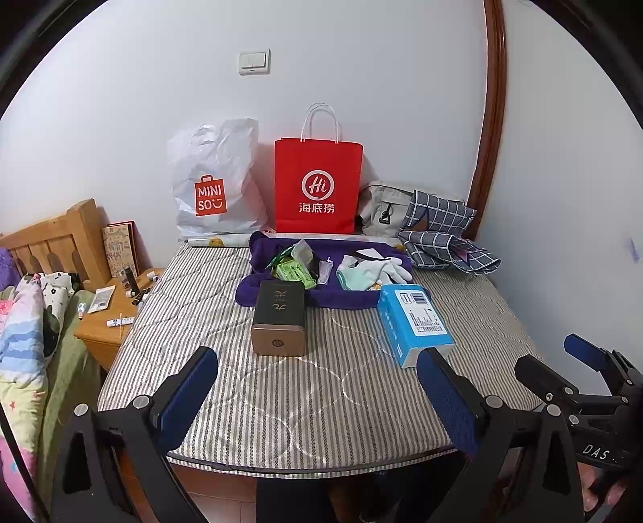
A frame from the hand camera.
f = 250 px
Input: Is the purple towel located at (346,297) nearer the camera than the spot at pixel (145,230) is? Reply YES or NO.
Output: YES
Input: Estimate the camera's range to the mattress located at (281,394).
Output: The depth is 32.6 cm.
Input: am i right that the spot at pixel (223,250) is further from camera than the spot at pixel (154,406)
Reply YES or NO.
Output: YES
Input: Taking the spot at pixel (166,294) as the reference, how far behind it is the spot at pixel (349,82) in depth?
Output: That's about 7.6 cm.
Input: How far into the scene is the spot at pixel (358,316), counting from the camera?
Output: The depth is 46.9 cm.
Input: Quick sanity check: the spot at pixel (371,243) more than 200 cm out from the camera? Reply YES or NO.
Output: NO
Input: distance the mattress located at (281,394) and the purple towel located at (346,297)
Output: Best guess: 22.0 cm.
